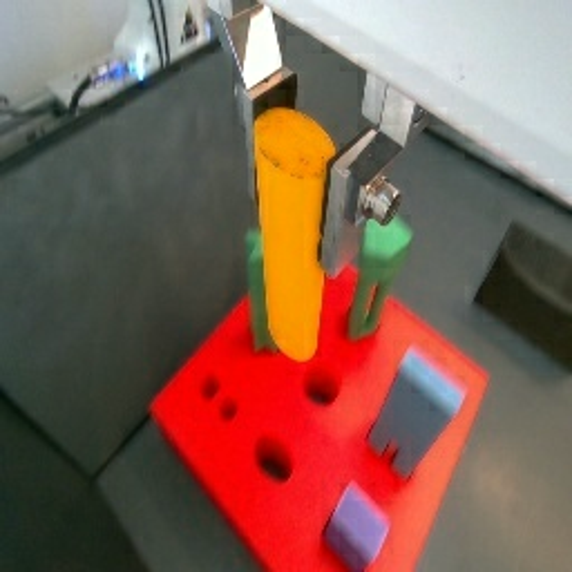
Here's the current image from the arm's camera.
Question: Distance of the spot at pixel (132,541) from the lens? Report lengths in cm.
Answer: 30.8 centimetres

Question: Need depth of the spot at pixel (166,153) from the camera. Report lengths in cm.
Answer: 37.2 centimetres

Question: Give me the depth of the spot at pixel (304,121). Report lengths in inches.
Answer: 5.1 inches

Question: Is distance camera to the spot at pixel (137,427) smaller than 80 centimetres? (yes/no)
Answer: Yes

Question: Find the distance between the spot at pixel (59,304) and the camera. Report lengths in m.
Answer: 0.313 metres

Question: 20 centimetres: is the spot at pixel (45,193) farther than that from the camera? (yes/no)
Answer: Yes

